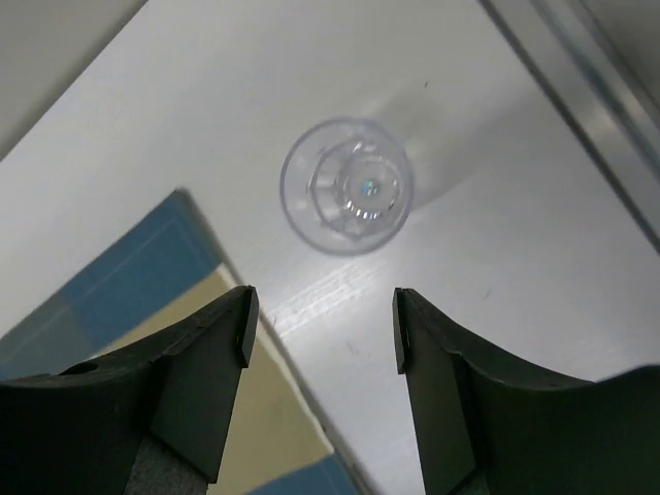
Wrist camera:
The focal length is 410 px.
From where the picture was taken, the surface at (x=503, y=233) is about 31 cm away.
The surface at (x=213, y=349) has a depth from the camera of 11 cm.
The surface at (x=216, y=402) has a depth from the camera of 11 cm.
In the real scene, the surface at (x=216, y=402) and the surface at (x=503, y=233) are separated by 26 cm, point to point.
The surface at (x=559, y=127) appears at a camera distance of 29 cm.
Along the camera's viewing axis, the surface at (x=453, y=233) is 32 cm out.
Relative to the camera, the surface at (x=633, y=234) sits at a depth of 29 cm.
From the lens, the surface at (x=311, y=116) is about 33 cm away.
